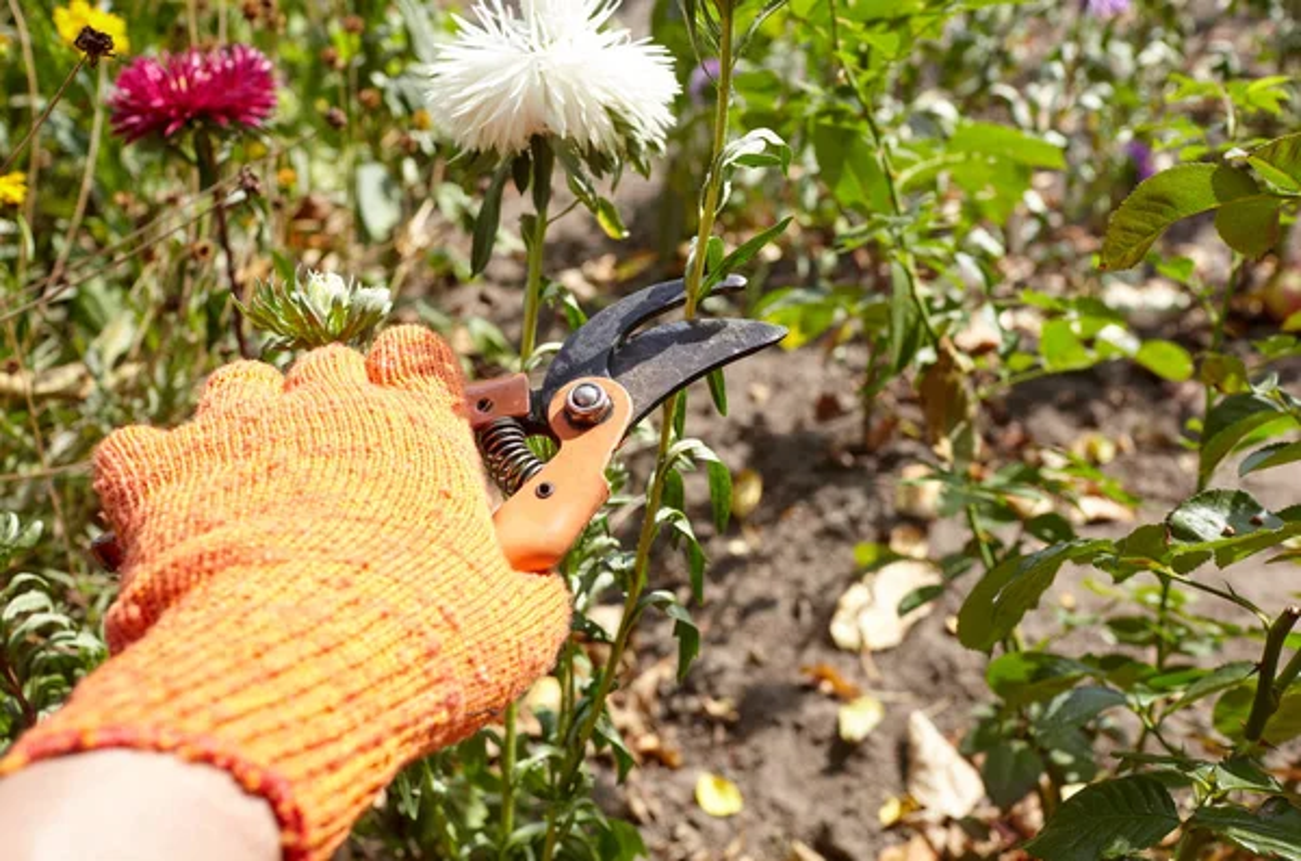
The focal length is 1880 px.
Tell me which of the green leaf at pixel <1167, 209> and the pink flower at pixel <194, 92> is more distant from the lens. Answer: The pink flower.
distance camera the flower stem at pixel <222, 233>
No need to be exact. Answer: 71 centimetres.
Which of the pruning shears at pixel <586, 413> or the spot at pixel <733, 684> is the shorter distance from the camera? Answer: The pruning shears at pixel <586, 413>.
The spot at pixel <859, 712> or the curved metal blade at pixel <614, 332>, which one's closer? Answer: The curved metal blade at pixel <614, 332>.
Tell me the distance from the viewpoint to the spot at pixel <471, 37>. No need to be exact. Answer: 59 centimetres.
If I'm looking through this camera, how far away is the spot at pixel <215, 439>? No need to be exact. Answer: 52 centimetres.
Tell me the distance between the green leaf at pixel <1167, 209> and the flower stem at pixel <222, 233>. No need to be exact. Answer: 36 centimetres.
